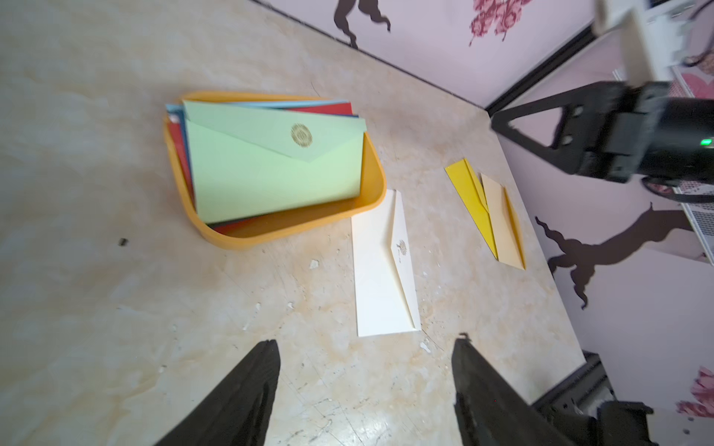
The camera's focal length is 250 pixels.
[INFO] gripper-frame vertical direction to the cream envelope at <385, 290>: down
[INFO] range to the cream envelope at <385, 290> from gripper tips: 28.1 cm
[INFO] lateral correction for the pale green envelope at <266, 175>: left: 10.1 cm
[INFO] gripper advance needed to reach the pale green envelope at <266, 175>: 19.8 cm
